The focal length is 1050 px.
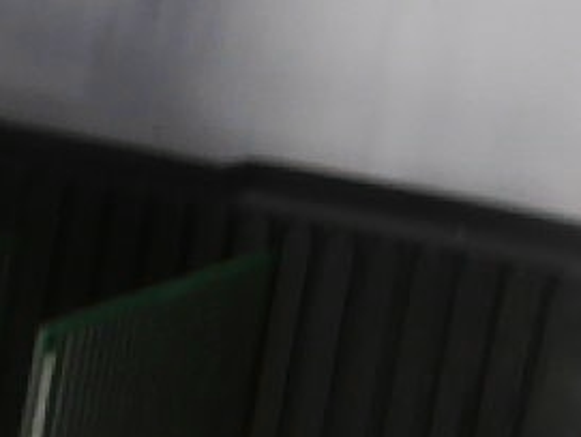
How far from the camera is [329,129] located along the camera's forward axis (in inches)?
10.56

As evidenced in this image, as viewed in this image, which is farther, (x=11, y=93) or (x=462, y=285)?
(x=11, y=93)

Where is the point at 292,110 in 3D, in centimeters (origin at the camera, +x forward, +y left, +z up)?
(26.9, -0.1, 2.8)

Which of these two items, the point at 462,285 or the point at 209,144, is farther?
the point at 209,144

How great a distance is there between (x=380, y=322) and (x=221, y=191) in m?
0.05

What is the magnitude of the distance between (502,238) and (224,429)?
0.08 m

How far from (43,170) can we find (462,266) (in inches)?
3.92

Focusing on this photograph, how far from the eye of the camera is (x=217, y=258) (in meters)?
0.24

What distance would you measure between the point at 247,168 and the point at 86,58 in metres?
0.05

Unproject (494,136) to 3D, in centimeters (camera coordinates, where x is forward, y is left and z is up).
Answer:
(26.3, -5.1, 2.1)

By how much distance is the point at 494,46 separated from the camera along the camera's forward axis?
0.858ft

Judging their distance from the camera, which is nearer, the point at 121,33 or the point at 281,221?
the point at 281,221

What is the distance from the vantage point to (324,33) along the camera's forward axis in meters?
0.27

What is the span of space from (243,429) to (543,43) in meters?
0.12

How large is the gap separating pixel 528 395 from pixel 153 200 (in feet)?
0.30

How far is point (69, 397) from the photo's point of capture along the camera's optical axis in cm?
18.0

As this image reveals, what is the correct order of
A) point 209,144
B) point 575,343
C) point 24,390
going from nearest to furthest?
1. point 575,343
2. point 24,390
3. point 209,144

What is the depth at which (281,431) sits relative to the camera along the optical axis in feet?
0.80

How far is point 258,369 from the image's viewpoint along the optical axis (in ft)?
0.79

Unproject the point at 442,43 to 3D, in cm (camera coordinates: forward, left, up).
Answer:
(26.3, -3.9, 4.4)

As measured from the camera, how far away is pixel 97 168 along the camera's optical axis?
9.92 inches

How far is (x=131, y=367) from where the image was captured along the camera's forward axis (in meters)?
0.20

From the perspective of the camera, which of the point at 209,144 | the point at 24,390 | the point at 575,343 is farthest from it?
the point at 209,144
